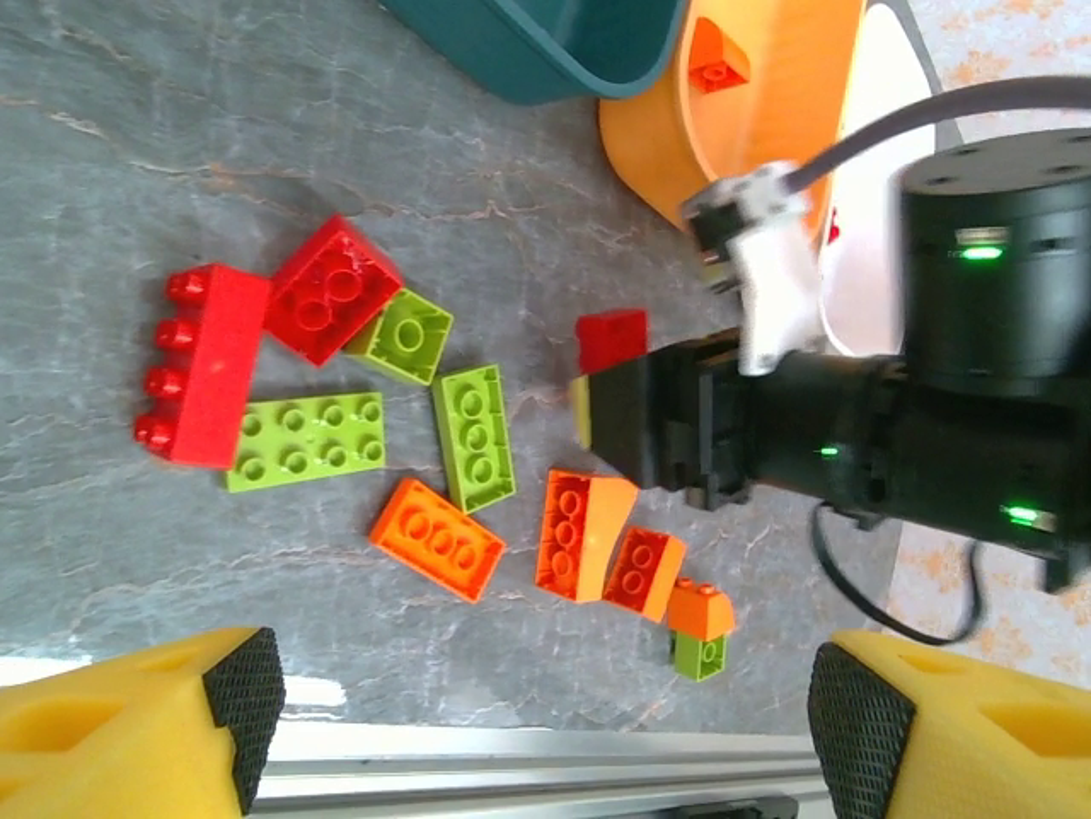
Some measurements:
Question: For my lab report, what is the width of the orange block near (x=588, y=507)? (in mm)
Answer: Width-wise, the orange block near (x=588, y=507) comes in at 38 millimetres.

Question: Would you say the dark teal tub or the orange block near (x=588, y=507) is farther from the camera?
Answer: Between the dark teal tub and the orange block near (x=588, y=507), the more distant from the lens is the orange block.

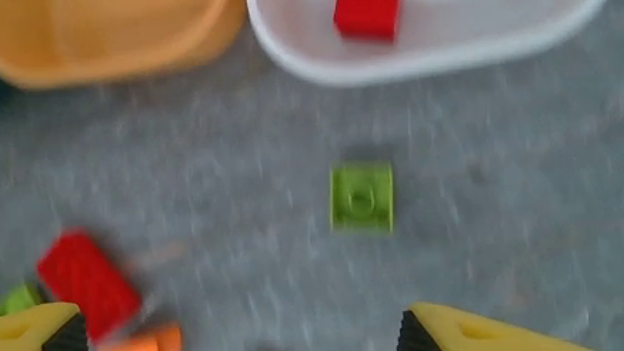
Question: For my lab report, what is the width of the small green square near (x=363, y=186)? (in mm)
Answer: Width-wise, the small green square near (x=363, y=186) comes in at 31 millimetres.

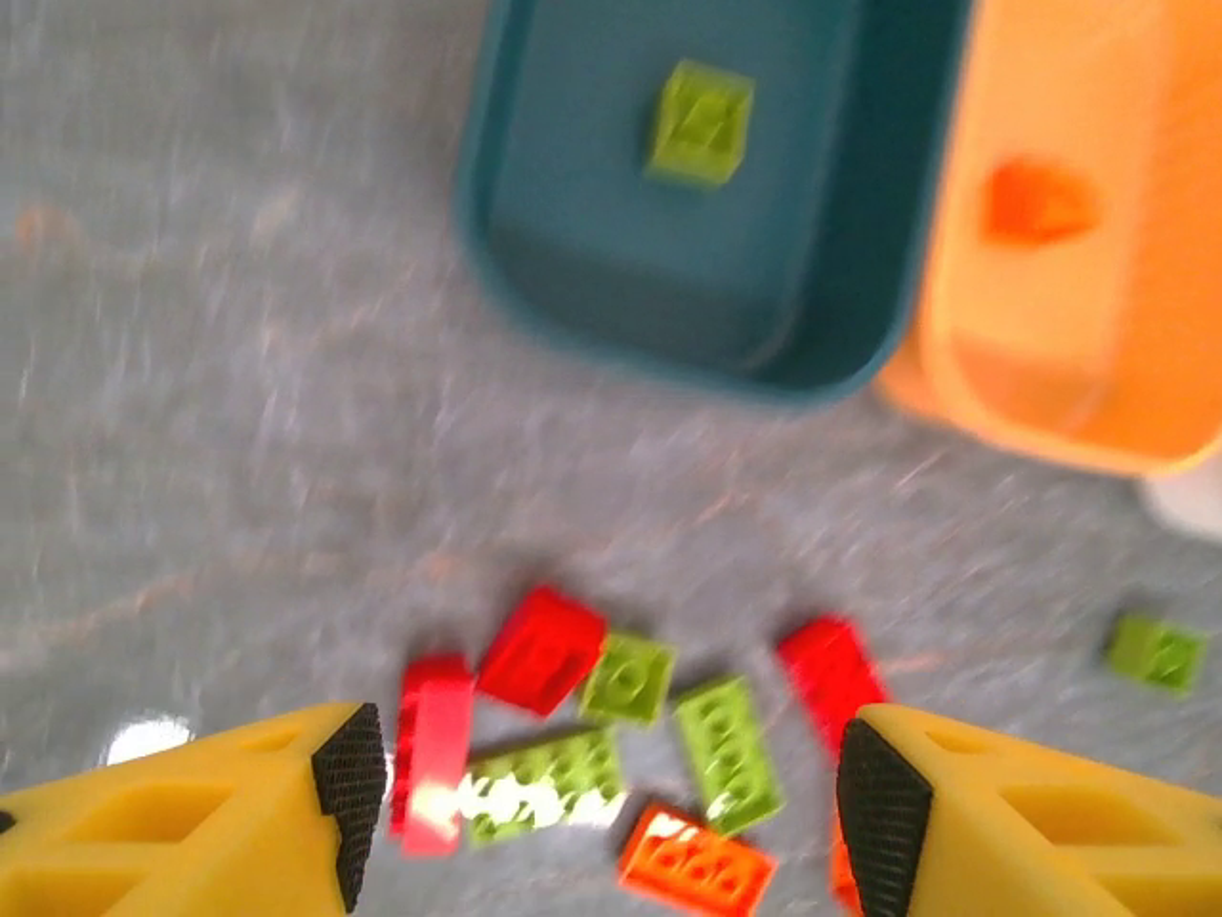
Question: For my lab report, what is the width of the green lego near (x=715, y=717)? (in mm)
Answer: Width-wise, the green lego near (x=715, y=717) comes in at 32 millimetres.

